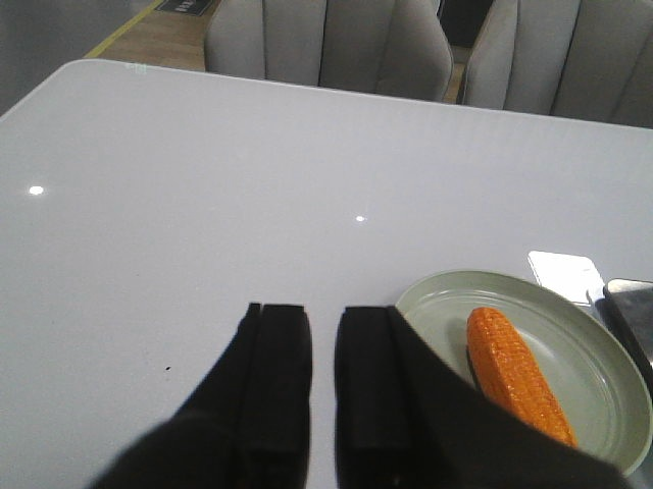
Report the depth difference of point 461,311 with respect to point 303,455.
The gap is 14.5 in.

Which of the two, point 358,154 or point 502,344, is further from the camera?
Point 358,154 is the farther one.

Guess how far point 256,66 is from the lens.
Roughly 40.4 in.

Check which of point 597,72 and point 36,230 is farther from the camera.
Point 597,72 lies farther out.

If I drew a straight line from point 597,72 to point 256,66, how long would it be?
About 28.9 in apart.

